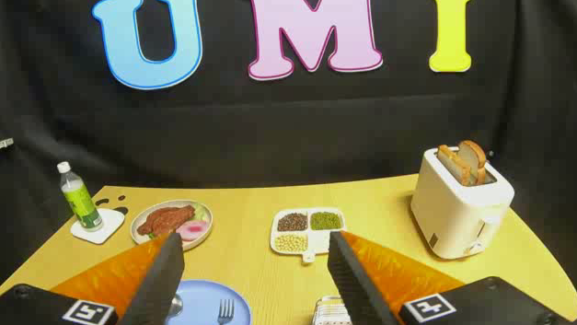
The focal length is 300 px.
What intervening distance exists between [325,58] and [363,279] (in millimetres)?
725

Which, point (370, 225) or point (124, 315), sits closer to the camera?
point (124, 315)

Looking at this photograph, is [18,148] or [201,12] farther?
[18,148]

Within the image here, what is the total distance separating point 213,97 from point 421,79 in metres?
0.59

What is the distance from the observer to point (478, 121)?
82.6cm

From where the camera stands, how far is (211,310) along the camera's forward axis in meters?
0.44

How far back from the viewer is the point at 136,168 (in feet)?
2.94

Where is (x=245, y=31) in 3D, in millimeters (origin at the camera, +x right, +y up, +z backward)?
(-106, 380, -695)

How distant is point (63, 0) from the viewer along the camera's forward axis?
60.6cm

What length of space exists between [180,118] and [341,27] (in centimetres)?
53.0

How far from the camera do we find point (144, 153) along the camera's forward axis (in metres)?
0.86

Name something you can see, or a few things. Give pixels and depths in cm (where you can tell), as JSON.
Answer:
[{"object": "white coaster", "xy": [98, 227], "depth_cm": 64.8}, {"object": "spoon", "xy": [175, 305]}, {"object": "white toaster", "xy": [459, 209], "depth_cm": 43.2}]

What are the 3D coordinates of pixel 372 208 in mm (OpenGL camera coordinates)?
(200, -130, -698)

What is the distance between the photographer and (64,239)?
0.60 meters

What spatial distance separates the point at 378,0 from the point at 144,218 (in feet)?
2.91

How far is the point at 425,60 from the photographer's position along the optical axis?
73.4cm

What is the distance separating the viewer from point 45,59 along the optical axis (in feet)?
2.29

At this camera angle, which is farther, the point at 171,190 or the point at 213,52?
the point at 171,190
